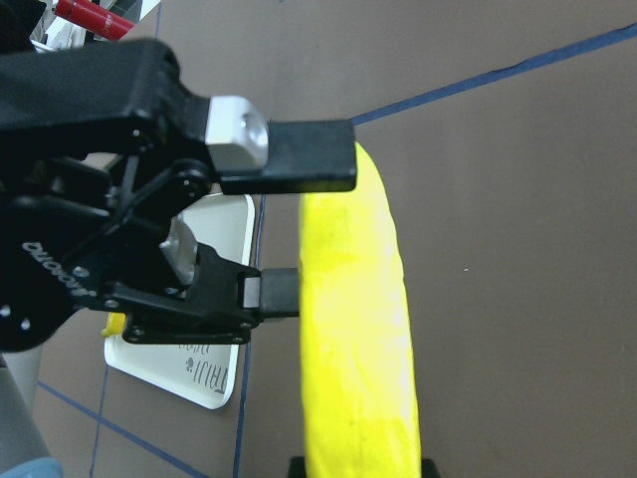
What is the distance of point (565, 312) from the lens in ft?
0.98

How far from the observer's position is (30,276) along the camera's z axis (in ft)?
0.53

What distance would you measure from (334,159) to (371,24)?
1.322 ft

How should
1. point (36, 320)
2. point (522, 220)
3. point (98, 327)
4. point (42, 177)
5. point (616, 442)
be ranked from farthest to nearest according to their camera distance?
point (98, 327) → point (522, 220) → point (616, 442) → point (36, 320) → point (42, 177)

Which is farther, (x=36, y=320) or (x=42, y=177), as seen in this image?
(x=36, y=320)

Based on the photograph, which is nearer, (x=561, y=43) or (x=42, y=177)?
(x=42, y=177)

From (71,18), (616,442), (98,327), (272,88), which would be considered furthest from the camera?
(71,18)

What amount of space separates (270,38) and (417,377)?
46.8 centimetres

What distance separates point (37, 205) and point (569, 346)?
30.1 cm

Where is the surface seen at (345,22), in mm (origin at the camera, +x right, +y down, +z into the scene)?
(29, -236, 505)

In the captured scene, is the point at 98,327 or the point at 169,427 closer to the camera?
the point at 169,427

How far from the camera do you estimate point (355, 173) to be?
12.7cm

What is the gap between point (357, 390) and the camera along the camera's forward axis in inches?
4.82

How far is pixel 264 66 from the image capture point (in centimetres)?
60.6

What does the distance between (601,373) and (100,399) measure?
781 millimetres

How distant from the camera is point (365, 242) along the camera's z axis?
13.9 centimetres

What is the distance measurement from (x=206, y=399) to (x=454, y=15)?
494 mm

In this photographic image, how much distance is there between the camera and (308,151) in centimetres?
12.9

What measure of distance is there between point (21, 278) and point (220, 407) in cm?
42.7

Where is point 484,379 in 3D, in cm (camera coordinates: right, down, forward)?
(11.8, 10.2, 33.0)

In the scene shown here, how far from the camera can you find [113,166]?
155mm

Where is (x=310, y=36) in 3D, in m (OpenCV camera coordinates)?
(-0.012, -0.239, 0.546)

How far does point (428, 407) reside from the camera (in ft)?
1.17
